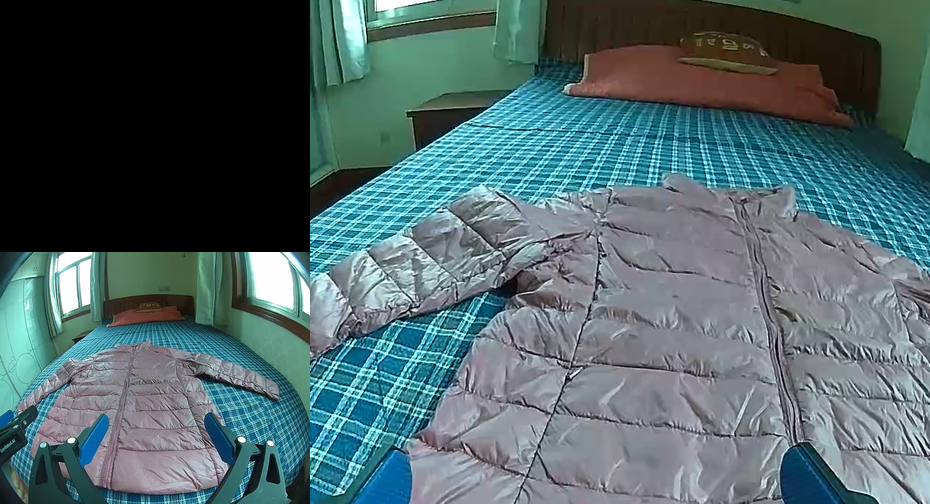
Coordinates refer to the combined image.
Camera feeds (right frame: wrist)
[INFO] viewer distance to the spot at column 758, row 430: 28.1 cm
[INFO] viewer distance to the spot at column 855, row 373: 33.6 cm
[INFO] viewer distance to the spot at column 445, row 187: 68.1 cm
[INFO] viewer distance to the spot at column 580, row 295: 39.7 cm
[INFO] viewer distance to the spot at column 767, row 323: 39.0 cm
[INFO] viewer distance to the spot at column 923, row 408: 30.3 cm
